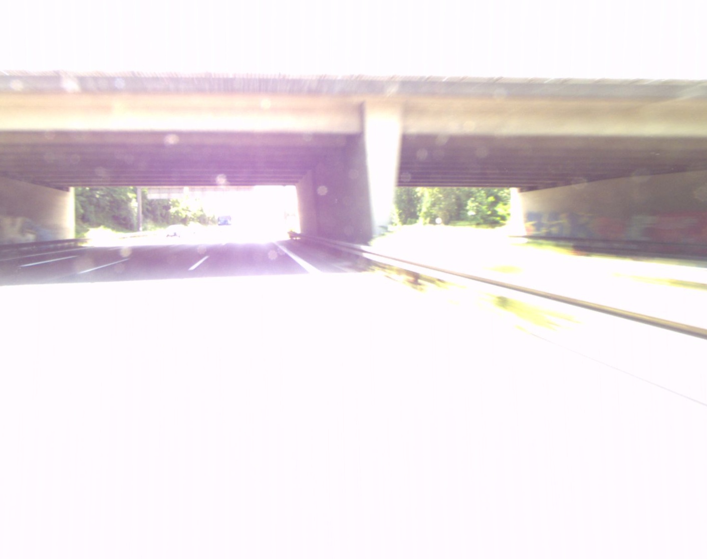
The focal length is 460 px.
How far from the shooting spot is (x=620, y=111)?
1934 cm

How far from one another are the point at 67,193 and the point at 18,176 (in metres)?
7.58

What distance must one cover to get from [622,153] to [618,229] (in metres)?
12.0

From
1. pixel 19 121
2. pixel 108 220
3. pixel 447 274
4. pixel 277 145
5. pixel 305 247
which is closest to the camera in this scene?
pixel 447 274

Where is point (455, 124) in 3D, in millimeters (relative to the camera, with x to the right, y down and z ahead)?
(3566, -5751, 17661)

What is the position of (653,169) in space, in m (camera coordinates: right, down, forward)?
(18.37, -7.27, 33.72)

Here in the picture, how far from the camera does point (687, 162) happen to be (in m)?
30.8

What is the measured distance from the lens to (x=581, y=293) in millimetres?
8834

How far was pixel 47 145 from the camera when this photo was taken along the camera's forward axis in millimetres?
15796

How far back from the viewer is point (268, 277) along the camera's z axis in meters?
13.3

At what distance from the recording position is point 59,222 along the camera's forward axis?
110 ft

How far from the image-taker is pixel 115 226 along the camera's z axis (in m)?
54.8

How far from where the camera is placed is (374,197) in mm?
16643

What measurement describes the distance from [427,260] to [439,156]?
1567 cm

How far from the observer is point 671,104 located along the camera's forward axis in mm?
18710

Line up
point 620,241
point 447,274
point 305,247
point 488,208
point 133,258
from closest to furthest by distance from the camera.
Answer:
1. point 447,274
2. point 133,258
3. point 305,247
4. point 620,241
5. point 488,208

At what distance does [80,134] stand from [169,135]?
311 centimetres

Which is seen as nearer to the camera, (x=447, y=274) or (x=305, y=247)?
(x=447, y=274)

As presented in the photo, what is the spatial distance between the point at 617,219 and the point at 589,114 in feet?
66.1

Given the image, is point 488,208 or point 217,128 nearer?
point 217,128

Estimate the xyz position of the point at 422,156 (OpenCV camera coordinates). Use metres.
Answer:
(3.17, -6.11, 23.40)

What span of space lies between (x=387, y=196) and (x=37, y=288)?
38.6ft

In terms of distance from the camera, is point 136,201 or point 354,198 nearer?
point 354,198
